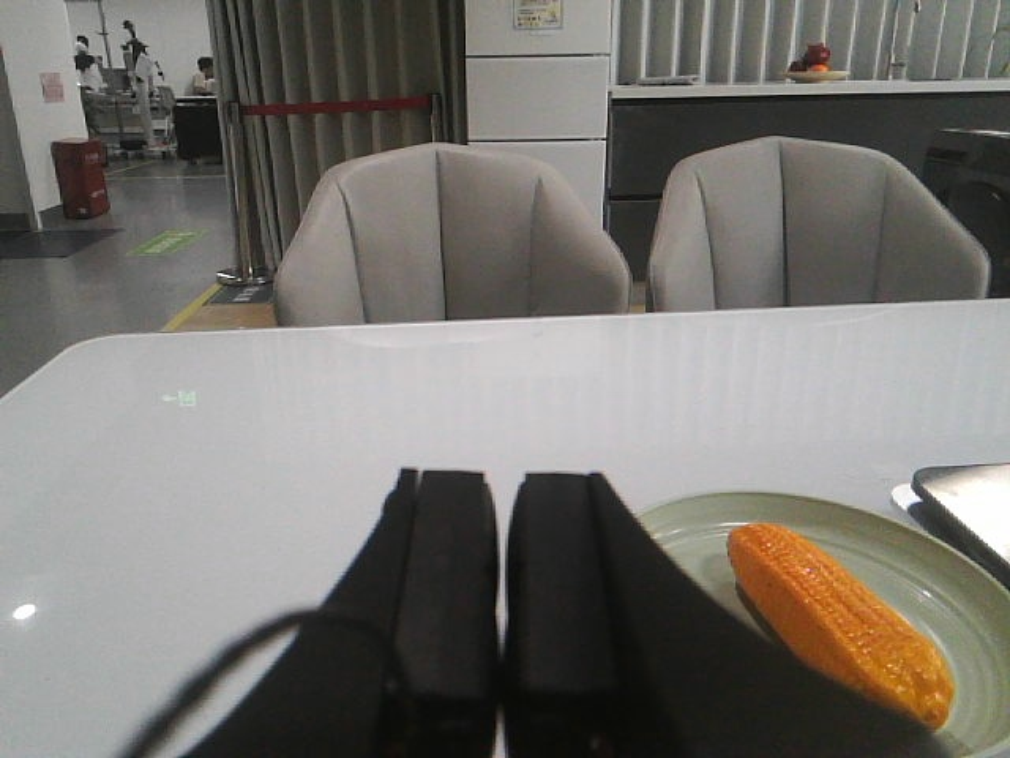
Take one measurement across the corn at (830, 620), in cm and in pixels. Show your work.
Physical size ~ 12.7 cm
Edge pixels: (729, 534), (946, 718)
Size in pixels = sqrt((946 - 729)**2 + (718 - 534)**2) = 285 px
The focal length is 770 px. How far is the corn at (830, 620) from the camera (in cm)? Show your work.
Distance = focal length * physical size / size in pixels = 770 * 12.7 / 285 = 34.3 cm
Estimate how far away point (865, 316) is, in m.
0.876
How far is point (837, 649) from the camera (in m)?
0.322
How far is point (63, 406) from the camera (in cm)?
65.8
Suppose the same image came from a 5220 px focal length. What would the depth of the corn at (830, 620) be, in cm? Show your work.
Distance = focal length * physical size / size in pixels = 5220 * 12.7 / 285 = 232.6 cm
